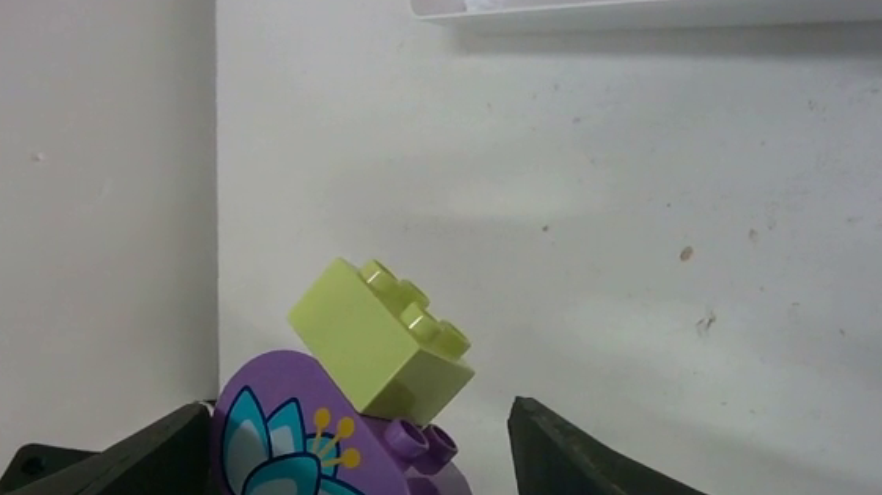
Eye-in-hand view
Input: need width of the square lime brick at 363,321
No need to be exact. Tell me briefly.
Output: The width across the square lime brick at 363,321 works out to 4cm.
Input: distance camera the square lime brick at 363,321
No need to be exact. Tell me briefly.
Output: The distance between the lens and the square lime brick at 363,321 is 13cm.
